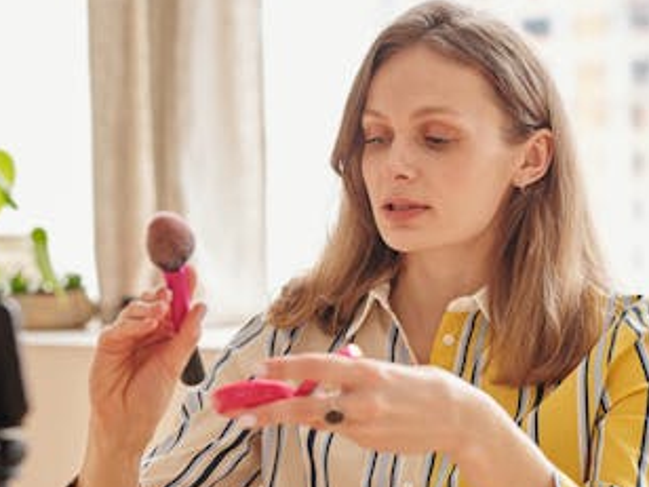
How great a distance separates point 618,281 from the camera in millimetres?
1950

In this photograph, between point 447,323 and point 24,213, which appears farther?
point 24,213

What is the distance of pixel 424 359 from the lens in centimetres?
190

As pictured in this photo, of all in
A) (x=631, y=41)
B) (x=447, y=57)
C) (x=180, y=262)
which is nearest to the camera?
(x=180, y=262)

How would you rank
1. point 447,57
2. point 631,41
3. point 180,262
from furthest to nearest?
point 631,41 → point 447,57 → point 180,262

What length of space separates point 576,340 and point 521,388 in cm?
8

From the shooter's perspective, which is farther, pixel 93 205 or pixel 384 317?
pixel 93 205

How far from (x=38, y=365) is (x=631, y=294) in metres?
1.53

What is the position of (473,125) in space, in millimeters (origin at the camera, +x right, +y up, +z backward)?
(165, 131, -1830)

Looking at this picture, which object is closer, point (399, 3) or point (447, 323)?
point (447, 323)

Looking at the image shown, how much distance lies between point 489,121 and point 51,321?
1673 mm

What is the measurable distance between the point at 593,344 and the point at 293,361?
0.64 meters

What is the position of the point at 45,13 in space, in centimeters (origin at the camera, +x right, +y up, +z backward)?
(-60, 49, -359)

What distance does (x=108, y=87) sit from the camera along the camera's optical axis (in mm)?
3240

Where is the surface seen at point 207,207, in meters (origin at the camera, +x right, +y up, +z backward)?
(-0.22, 0.07, -3.18)

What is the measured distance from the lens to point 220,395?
122 cm

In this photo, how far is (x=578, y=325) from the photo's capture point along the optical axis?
1.79m

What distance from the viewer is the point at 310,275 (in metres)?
1.98

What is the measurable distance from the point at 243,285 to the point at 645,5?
3.03 feet

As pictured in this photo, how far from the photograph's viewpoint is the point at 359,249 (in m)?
1.95

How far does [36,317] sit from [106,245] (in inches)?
8.9

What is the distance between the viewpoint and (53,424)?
305cm

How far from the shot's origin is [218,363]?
1930 mm
